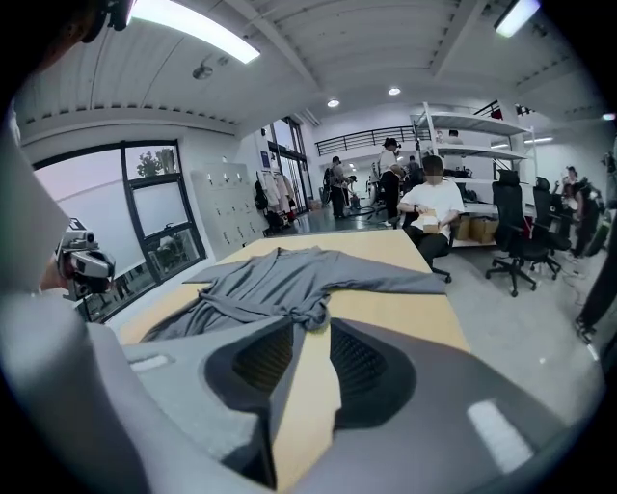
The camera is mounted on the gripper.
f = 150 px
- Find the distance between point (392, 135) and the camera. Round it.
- 538 cm
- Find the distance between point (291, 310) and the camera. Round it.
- 29 cm
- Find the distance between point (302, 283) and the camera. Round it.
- 41 cm
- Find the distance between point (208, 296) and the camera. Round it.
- 38 cm
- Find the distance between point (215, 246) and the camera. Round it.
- 212 cm
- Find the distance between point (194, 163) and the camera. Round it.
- 184 cm
